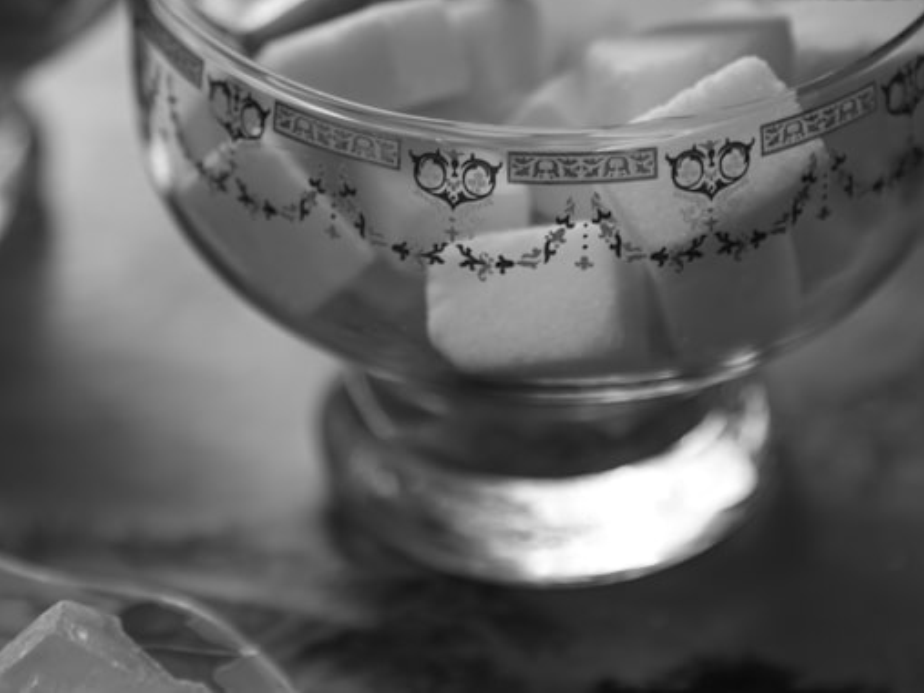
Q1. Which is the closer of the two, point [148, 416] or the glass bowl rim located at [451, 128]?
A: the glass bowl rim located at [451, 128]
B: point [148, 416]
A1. A

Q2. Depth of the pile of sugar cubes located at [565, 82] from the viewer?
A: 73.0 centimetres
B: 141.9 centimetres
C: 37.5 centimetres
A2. C

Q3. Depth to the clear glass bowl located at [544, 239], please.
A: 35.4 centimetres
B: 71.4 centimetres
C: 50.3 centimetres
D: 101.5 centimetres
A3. A

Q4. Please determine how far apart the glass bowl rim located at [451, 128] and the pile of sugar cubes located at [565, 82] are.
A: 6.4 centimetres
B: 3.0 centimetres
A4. B

